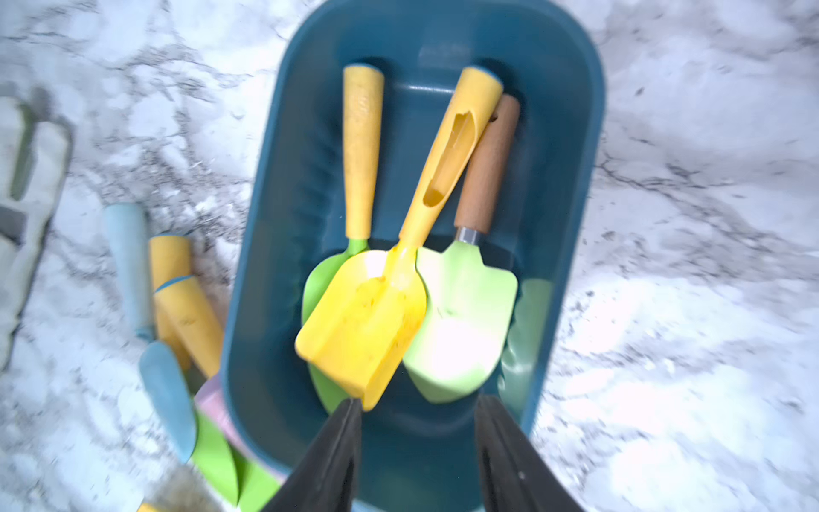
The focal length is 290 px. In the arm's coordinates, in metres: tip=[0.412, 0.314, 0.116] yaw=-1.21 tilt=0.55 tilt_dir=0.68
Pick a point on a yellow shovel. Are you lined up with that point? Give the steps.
Yellow shovel: at (368, 323)
Spot straight below the gripper: (440, 346)
Error right in the picture: about -0.046 m
Error up in the picture: about 0.013 m
Picture right, in the arm's axes = (cos(yaw), sin(yaw)) = (cos(-1.21), sin(-1.21)) = (0.353, -0.936)
Picture up, in the arm's axes = (-sin(yaw), cos(yaw)) = (0.936, 0.353)
Move = error right * picture right + error up * picture up = -0.046 * (0.353, -0.936) + 0.013 * (0.936, 0.353) = (-0.004, 0.048) m
New position = tip + move = (0.412, 0.314) + (-0.004, 0.048) = (0.408, 0.362) m
Distance to move = sqrt((-0.004)^2 + 0.048^2) = 0.048 m
Lined up (within 0.02 m)? 0.048 >= 0.02, so no
